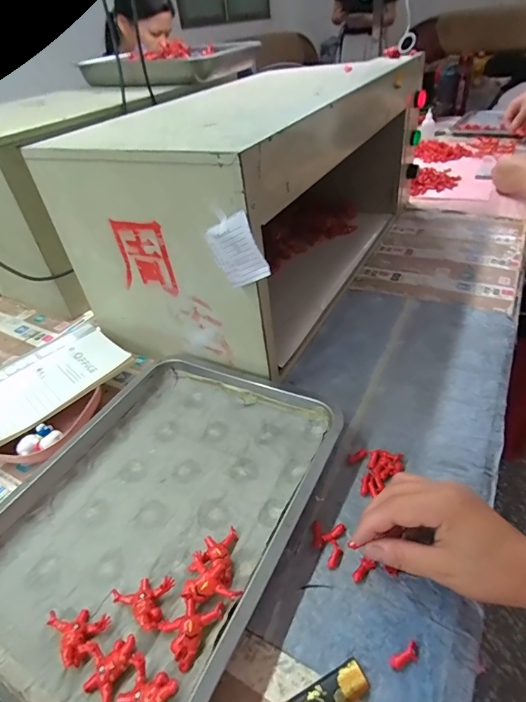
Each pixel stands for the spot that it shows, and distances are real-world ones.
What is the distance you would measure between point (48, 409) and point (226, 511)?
0.812 feet

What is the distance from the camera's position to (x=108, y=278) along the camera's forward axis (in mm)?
523

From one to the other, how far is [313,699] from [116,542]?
0.205 metres

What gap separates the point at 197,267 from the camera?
16.96 inches

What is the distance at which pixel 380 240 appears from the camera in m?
0.768

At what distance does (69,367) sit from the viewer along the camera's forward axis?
1.720ft

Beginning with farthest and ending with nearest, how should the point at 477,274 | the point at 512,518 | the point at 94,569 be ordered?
the point at 512,518, the point at 477,274, the point at 94,569

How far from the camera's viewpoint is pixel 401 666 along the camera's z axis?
0.929ft

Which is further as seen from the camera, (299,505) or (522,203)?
(522,203)

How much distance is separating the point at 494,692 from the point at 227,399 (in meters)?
0.839

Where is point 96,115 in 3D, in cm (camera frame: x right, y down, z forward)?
(-24.6, -34.9, 60.5)

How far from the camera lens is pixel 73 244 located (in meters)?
0.511

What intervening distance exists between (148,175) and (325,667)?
42.8 centimetres

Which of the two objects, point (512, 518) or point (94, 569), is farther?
point (512, 518)

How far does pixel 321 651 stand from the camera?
29.7 centimetres

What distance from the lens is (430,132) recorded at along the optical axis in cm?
111.3

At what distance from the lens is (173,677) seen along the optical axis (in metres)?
0.290

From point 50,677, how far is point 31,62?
1.621m

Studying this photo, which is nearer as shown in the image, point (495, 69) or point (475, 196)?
point (475, 196)

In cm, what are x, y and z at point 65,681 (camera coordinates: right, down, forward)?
(-14.3, 23.8, 29.5)

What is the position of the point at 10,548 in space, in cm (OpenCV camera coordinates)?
(-23.1, 18.0, 37.4)

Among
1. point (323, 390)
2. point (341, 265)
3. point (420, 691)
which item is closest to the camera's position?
point (420, 691)

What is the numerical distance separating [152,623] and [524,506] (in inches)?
42.05
